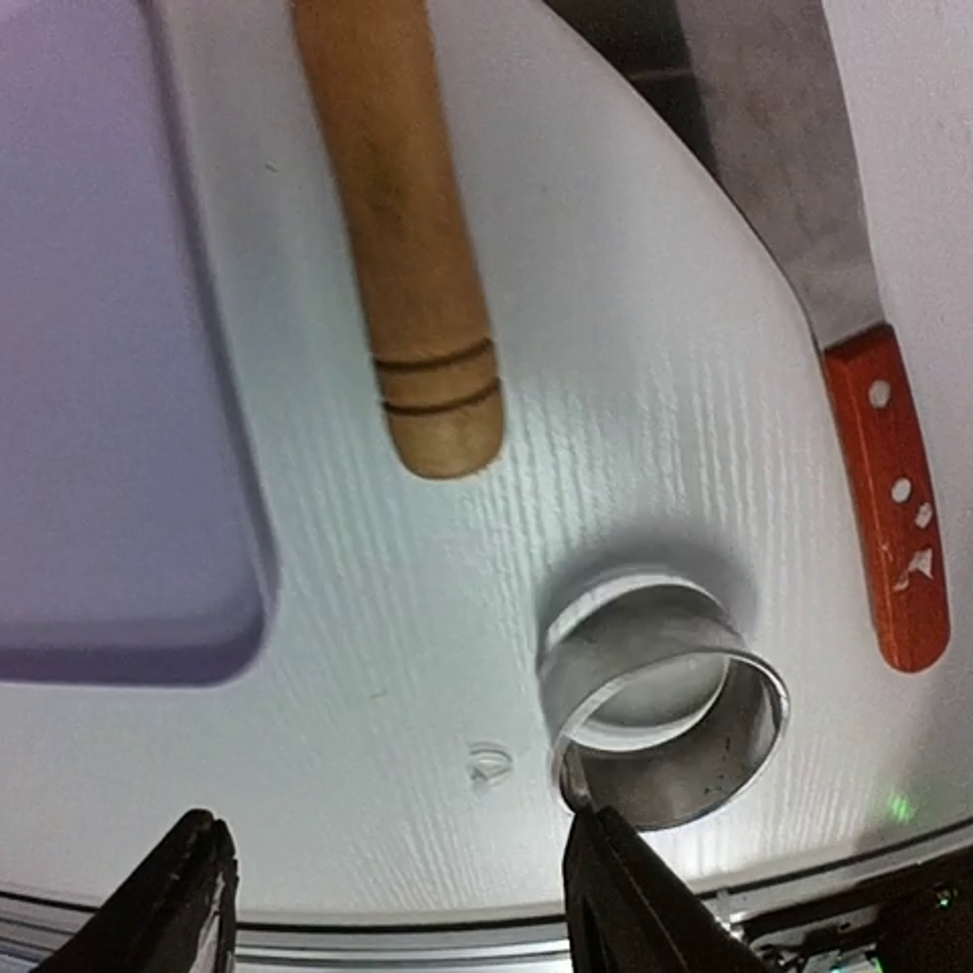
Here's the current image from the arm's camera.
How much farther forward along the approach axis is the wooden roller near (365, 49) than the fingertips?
About 0.083 m.
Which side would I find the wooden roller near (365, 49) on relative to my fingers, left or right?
Left.
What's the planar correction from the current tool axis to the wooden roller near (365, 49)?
Left: 0.010 m, then up: 0.112 m.
